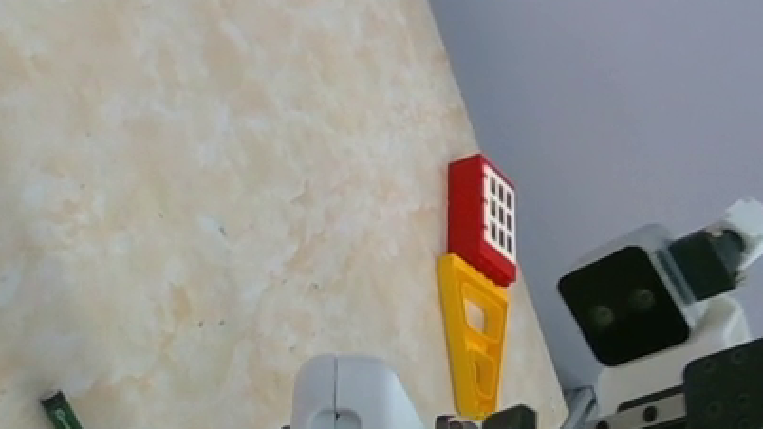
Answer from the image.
[request] What is the true length of the red block at x=479, y=188, not its size in pixels?
[reply] about 10.3 centimetres
[request] Identify whichever of the red block at x=479, y=188 and the green-black battery lies farther from the camera.
[reply] the red block
[request] The yellow block at x=473, y=298 — depth?
[reply] about 69.2 centimetres
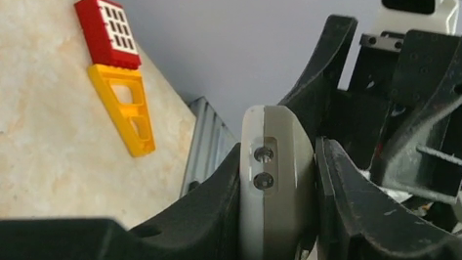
[request] What is the true length of the red-yellow block, not its size in pixels?
[reply] about 12.5 centimetres
[request] The red-yellow block — depth?
[reply] about 55.9 centimetres
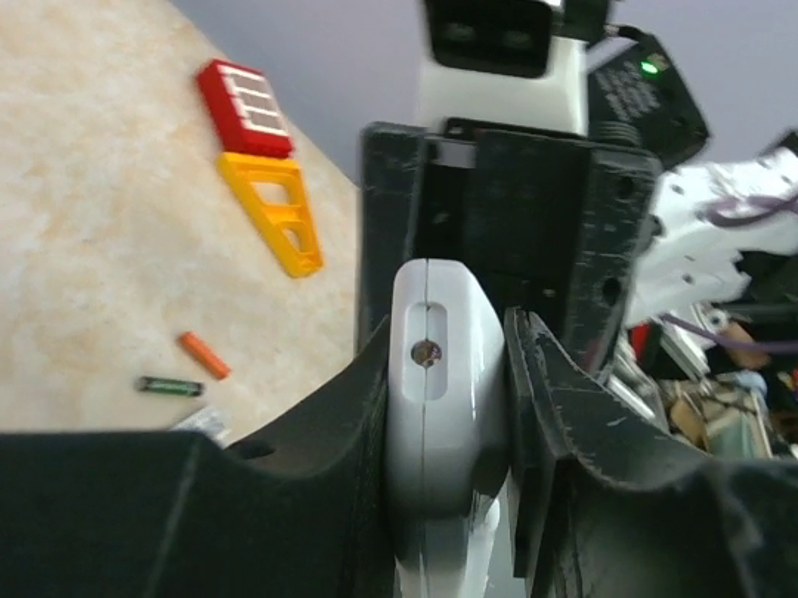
[request] What is the true length of the yellow block at x=281, y=219, not its size in pixels?
[reply] about 12.5 centimetres
[request] The green-black battery at x=151, y=384 — depth?
[reply] about 41.3 centimetres
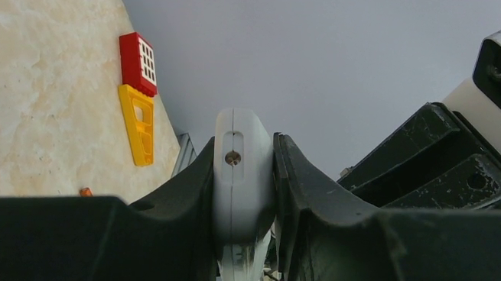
[request] The red block at x=138, y=56 — depth?
[reply] about 55.0 centimetres
